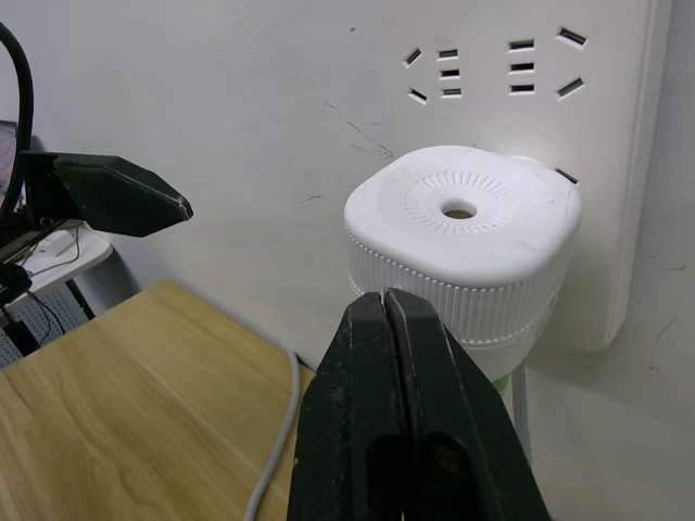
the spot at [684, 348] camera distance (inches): 6.4
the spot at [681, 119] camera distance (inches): 5.0
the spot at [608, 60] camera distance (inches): 4.4
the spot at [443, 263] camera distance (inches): 3.8
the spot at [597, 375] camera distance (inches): 7.7
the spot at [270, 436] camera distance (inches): 14.6
